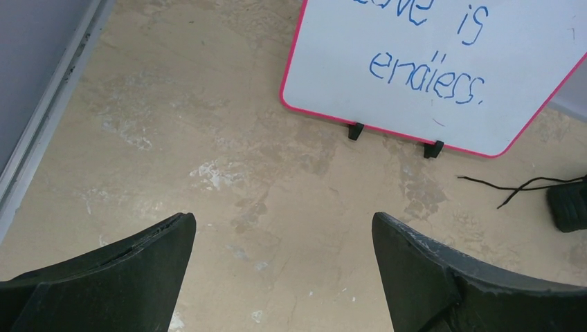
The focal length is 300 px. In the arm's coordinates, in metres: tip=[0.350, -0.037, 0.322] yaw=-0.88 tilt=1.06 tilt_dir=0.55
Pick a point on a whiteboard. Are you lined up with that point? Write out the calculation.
Whiteboard: at (435, 70)
Where the gripper would land, going straight down: (240, 227)
Error right in the image ≈ 0.264 m
Error up in the image ≈ 0.228 m
Image right, in the arm's axes = (cos(yaw), sin(yaw)) = (cos(-0.88), sin(-0.88)) = (0.637, -0.771)
Image up, in the arm's axes = (-sin(yaw), cos(yaw)) = (0.771, 0.637)
Move = error right × image right + error up × image up = 0.264 × (0.637, -0.771) + 0.228 × (0.771, 0.637) = (0.344, -0.058) m
Goal = tip + move = (0.350, -0.037) + (0.344, -0.058) = (0.694, -0.095) m
Length of the move = √(0.344² + (-0.058)²) = 0.349 m
Lined up (within 0.02 m)? 0.349 ≥ 0.02, so no
